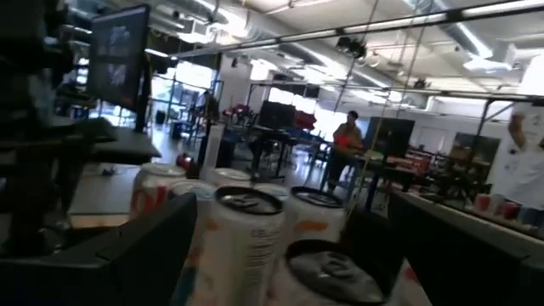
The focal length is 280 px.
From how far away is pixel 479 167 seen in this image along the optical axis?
3177 mm

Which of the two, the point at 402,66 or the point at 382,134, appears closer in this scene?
the point at 382,134

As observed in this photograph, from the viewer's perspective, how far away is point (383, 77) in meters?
4.670

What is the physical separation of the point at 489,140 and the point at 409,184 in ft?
3.808

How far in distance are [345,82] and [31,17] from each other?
4781mm

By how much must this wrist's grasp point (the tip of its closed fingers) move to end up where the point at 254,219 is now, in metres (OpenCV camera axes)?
(-0.021, 0.025, 0.076)

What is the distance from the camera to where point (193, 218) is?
0.337ft

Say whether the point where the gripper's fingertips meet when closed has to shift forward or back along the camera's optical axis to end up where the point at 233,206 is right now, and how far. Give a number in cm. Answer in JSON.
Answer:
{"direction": "forward", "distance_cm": 8.0}

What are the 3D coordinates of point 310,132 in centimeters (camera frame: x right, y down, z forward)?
(68.0, -37.2, 458.8)

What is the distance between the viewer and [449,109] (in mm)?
4159

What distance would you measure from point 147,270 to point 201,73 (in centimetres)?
495.8

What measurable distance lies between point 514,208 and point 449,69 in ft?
10.057

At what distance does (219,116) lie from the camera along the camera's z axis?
4714 millimetres

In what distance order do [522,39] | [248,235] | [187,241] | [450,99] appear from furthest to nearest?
[450,99], [522,39], [248,235], [187,241]

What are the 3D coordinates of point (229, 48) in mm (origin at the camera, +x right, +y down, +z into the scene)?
(-697, -1823, 4699)

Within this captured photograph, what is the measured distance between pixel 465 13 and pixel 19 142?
2648 millimetres

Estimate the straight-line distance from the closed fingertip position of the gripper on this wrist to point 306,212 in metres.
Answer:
0.136

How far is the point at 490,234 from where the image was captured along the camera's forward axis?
6.8 cm

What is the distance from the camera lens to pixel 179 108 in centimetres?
464.9

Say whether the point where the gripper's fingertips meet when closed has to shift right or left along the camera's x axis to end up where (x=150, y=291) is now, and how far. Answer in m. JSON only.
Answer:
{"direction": "left", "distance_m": 0.043}

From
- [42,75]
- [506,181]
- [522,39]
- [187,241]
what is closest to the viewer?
[187,241]

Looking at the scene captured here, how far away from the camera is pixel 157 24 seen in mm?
4550

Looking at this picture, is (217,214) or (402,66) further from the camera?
(402,66)

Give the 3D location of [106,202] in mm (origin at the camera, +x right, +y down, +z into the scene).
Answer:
(-1655, 489, 2771)

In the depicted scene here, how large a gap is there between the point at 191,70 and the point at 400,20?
3360mm

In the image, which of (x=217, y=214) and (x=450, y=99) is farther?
(x=450, y=99)

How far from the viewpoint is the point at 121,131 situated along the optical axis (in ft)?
4.366
